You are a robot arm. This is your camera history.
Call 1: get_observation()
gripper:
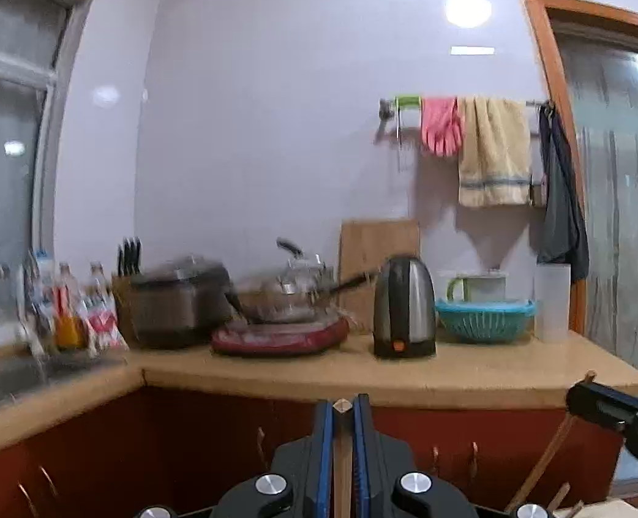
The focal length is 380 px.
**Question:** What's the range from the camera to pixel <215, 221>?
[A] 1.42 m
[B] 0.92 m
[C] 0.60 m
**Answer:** [A] 1.42 m

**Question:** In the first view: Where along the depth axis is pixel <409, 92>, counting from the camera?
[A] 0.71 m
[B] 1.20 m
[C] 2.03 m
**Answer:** [B] 1.20 m

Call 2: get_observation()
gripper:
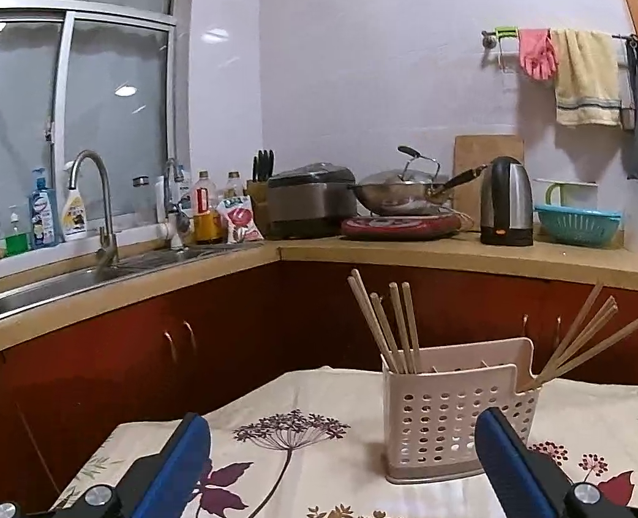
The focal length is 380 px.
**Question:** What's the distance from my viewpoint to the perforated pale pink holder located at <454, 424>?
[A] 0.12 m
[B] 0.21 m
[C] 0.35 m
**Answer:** [C] 0.35 m

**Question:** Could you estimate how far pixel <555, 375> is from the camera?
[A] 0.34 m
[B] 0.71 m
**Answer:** [A] 0.34 m

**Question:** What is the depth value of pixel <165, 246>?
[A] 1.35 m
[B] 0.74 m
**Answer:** [A] 1.35 m

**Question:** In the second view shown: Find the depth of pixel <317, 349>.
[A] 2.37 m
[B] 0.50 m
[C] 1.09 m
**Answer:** [C] 1.09 m

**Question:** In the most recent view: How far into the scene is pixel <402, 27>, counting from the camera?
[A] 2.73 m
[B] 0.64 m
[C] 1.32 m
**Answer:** [C] 1.32 m

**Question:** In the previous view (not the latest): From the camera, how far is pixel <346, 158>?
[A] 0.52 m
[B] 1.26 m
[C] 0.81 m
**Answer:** [B] 1.26 m

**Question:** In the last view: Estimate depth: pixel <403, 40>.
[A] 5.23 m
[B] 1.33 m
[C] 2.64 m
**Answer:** [B] 1.33 m

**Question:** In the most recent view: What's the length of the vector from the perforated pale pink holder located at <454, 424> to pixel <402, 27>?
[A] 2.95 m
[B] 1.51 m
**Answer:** [B] 1.51 m

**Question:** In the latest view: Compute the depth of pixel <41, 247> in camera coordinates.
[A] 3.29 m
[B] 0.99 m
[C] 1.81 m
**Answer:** [B] 0.99 m

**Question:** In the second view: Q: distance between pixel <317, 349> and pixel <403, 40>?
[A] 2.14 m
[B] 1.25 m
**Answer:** [B] 1.25 m

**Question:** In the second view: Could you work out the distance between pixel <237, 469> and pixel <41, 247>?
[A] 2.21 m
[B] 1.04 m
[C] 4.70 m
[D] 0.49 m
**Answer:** [B] 1.04 m

